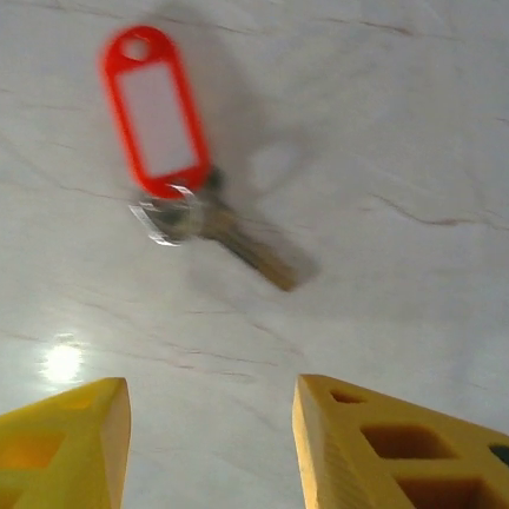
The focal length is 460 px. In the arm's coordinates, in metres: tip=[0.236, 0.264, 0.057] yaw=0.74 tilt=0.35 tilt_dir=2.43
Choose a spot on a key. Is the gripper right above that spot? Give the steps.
Key: at (245, 244)
Spot straight below the gripper: (216, 326)
Offset right in the picture ≈ 0.009 m
Offset up in the picture ≈ 0.024 m
Picture right, in the arm's axes = (cos(yaw), sin(yaw)) = (cos(0.74), sin(0.74)) = (0.738, 0.674)
Picture up, in the arm's axes = (-sin(yaw), cos(yaw)) = (-0.674, 0.738)
Move = offset right * picture right + offset up * picture up = 0.009 * (0.738, 0.674) + 0.024 * (-0.674, 0.738) = (-0.010, 0.024) m
Goal = tip + move = (0.236, 0.264) + (-0.010, 0.024) = (0.226, 0.288) m
Length of the move = sqrt((-0.010)^2 + 0.024^2) = 0.026 m
Lined up (within 0.02 m)? 0.026 >= 0.02, so no
